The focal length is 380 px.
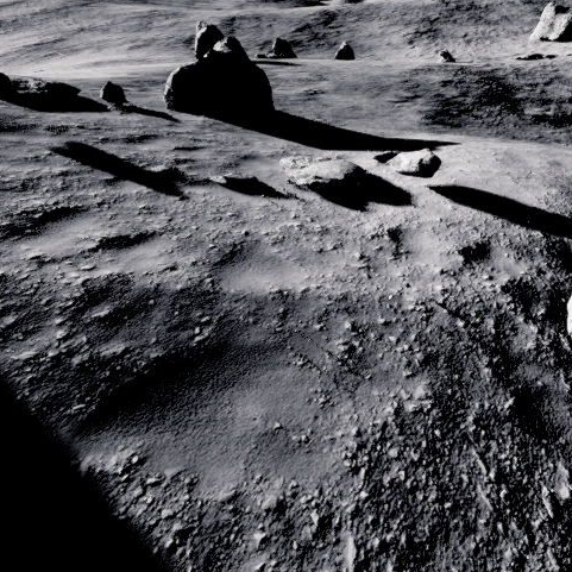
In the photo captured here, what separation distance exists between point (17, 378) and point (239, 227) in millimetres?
2775

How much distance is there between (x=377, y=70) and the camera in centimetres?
2265

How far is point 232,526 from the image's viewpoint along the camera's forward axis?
2.23 metres

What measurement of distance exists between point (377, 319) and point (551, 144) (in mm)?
13056

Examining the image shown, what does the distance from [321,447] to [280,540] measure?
60 cm

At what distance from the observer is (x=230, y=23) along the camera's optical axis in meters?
67.3

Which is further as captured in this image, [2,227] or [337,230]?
[337,230]

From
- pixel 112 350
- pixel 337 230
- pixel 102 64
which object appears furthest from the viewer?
pixel 102 64

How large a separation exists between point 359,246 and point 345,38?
6874 centimetres

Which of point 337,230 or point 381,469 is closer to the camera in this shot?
point 381,469

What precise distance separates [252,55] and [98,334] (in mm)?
58748

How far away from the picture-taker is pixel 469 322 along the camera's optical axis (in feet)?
11.8

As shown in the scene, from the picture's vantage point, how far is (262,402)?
284cm

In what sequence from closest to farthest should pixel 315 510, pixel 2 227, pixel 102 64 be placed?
pixel 315 510 → pixel 2 227 → pixel 102 64

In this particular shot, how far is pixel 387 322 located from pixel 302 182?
11.4ft

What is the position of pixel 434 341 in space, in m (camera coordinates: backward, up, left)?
(-3.42, -0.51, -1.38)

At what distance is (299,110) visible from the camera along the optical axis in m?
14.0

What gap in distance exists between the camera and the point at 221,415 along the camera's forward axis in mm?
2737

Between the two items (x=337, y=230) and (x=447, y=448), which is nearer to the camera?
(x=447, y=448)

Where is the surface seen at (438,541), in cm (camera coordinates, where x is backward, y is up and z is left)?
(-222, -150, -90)

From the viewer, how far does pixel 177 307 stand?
344 centimetres

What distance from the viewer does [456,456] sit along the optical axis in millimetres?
2620

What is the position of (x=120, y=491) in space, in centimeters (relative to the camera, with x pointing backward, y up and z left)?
(-233, -118, 94)
